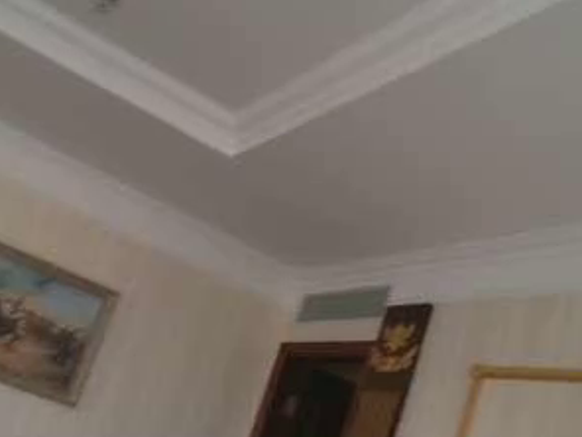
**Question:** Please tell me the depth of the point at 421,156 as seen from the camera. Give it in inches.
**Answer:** ~105.0 inches.

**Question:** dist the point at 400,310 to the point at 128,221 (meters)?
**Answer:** ~1.389 meters.

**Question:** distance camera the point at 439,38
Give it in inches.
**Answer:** ~82.9 inches.

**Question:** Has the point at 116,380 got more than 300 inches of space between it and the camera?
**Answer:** No.

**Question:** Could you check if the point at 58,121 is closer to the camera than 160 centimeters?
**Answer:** No.

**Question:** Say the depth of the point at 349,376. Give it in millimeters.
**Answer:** ~3570 millimeters.

